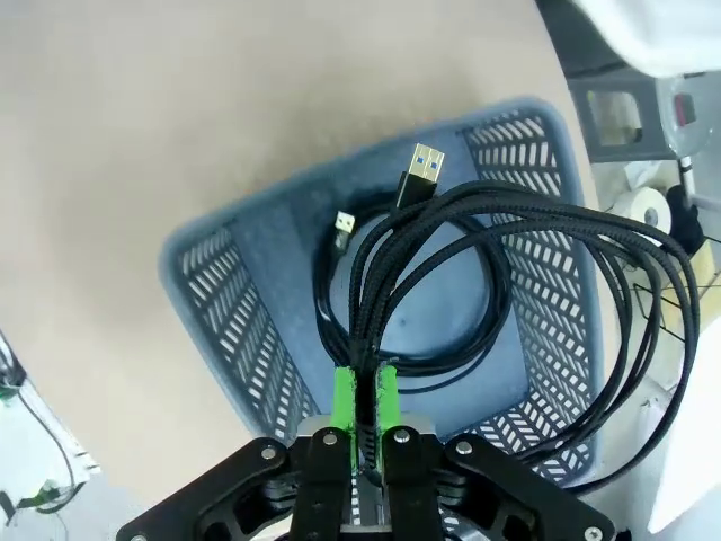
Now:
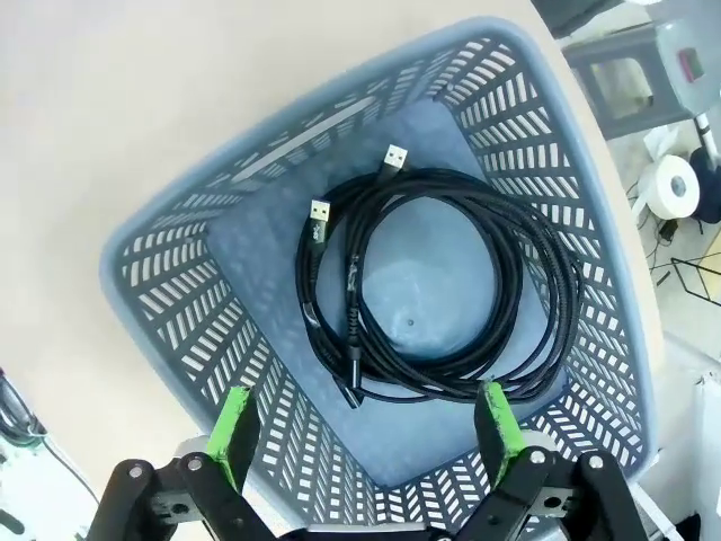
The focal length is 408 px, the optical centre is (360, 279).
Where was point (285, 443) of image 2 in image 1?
[290, 420]
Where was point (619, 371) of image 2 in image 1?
[577, 389]
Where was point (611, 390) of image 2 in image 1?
[568, 403]
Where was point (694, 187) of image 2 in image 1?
[666, 221]
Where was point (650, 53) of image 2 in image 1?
[647, 93]
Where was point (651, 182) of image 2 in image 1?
[626, 209]
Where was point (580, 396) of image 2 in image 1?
[539, 404]
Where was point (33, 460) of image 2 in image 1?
[5, 411]
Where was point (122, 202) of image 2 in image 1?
[151, 178]
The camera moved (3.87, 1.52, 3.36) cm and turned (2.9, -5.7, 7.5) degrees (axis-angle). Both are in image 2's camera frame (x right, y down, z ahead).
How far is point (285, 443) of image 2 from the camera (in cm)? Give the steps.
In image 1: (290, 420)
Lens distortion: too large to triangulate
Estimated depth ≈ 23.9 cm
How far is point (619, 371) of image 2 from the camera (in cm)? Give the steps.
In image 1: (577, 389)
Lens distortion: too large to triangulate
Estimated depth ≈ 22.2 cm
